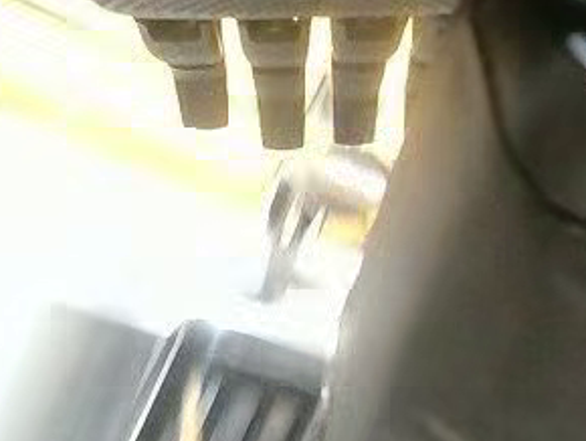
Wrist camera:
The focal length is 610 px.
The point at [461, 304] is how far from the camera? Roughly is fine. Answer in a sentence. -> Relative to the camera, the point at [461, 304] sits at a depth of 59mm.
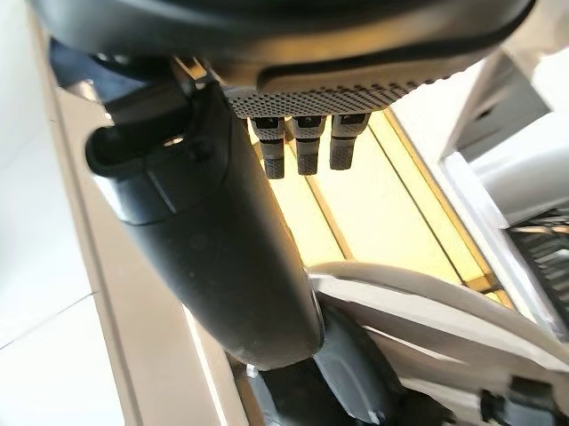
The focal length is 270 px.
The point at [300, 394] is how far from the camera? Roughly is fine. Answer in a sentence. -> Relative to the camera, the point at [300, 394] sits at a depth of 168mm.
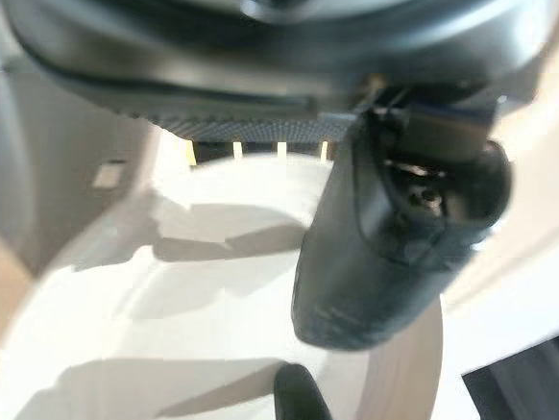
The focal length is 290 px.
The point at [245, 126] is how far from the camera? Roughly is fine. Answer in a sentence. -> Relative to the camera, the point at [245, 126] sits at a depth of 73mm.
